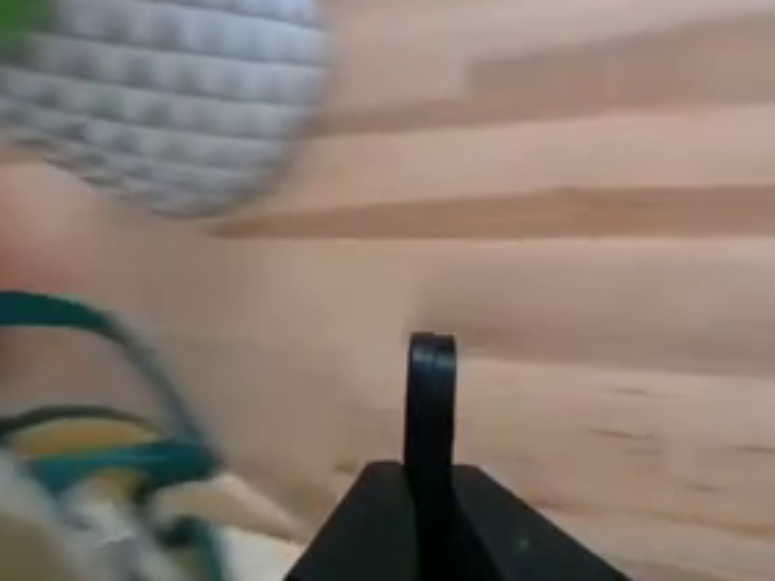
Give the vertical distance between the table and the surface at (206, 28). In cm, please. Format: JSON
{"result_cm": 7.2}

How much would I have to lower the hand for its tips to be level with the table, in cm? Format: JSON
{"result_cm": 18.1}

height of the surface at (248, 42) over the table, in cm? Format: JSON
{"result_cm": 5.2}

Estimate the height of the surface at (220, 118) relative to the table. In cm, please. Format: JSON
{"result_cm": 4.4}

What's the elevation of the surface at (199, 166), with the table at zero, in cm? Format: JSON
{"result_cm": 3.3}

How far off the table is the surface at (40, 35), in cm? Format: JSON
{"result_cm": 12.2}

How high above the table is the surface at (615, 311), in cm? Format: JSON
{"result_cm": 0.0}

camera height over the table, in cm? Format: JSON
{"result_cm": 28.1}

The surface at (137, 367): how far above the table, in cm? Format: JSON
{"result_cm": 0.0}

